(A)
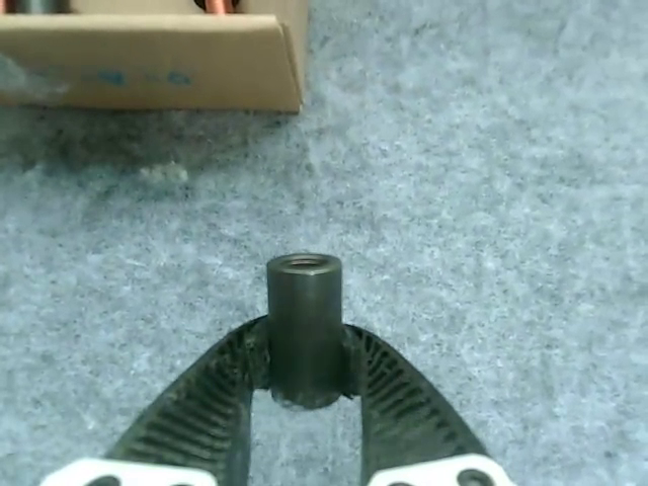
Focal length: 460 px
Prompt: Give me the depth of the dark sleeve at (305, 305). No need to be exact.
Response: 11cm

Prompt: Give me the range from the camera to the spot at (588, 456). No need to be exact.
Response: 15cm

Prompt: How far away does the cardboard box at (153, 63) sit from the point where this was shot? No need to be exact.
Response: 14cm

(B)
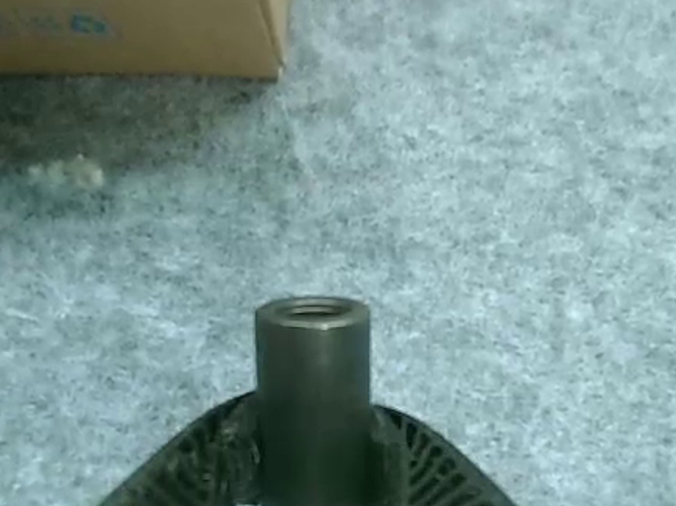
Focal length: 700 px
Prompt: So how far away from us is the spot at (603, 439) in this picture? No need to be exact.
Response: 15cm

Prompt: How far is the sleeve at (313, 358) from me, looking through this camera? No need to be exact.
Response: 11cm

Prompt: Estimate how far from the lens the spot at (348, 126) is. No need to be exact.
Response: 17cm

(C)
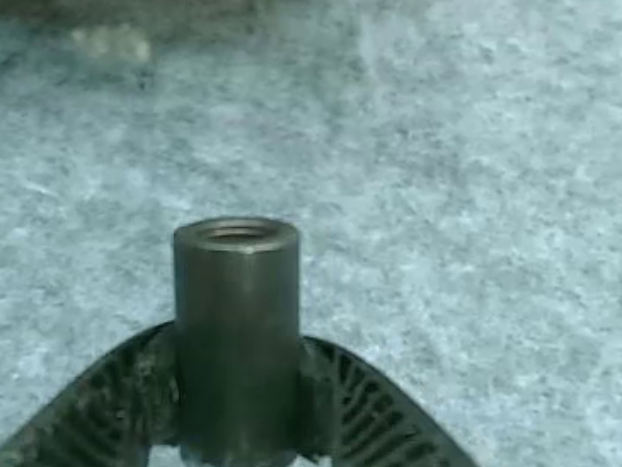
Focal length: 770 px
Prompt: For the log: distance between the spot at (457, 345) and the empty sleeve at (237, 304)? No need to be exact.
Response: 7cm

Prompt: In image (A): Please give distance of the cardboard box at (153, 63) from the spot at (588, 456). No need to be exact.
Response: 19cm

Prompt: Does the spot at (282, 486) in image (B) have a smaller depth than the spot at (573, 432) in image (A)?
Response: Yes

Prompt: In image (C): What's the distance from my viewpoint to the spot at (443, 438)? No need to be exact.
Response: 10cm

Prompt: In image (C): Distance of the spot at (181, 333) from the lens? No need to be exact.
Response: 11cm

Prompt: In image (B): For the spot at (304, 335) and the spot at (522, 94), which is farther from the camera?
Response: The spot at (522, 94)

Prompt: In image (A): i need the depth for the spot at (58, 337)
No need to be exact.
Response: 16cm

